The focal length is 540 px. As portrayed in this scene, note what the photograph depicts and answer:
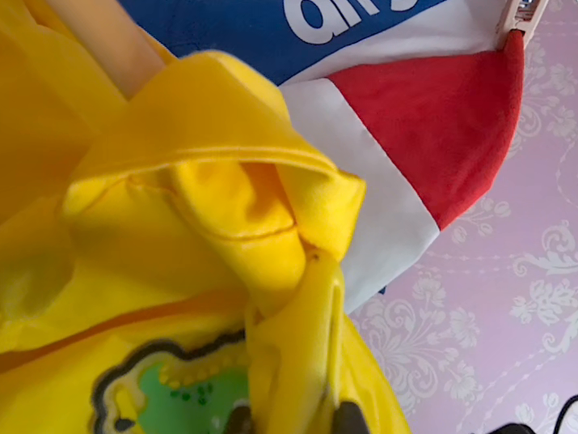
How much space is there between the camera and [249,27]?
31.1 cm

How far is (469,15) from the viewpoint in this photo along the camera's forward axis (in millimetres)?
335

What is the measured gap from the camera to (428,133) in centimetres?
29.1

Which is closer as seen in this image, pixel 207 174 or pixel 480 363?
pixel 207 174

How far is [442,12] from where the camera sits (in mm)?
333

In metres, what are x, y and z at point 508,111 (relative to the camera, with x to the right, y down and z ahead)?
(0.123, -0.056, 0.299)

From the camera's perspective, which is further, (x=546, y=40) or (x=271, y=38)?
(x=546, y=40)

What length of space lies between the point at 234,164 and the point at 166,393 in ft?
0.222

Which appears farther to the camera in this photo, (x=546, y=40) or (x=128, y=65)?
(x=546, y=40)

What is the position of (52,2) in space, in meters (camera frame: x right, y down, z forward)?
(-0.042, -0.036, 0.093)

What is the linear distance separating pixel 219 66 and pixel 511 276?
2.634ft

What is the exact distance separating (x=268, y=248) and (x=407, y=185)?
19.6 centimetres

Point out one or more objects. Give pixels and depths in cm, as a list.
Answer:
- yellow clothespin (294, 357): 9.5 cm

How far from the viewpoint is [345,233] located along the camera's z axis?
10.0cm

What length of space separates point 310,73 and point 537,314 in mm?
644

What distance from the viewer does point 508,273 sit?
2.679 ft

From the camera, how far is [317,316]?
97 millimetres

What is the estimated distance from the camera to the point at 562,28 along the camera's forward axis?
2.783ft
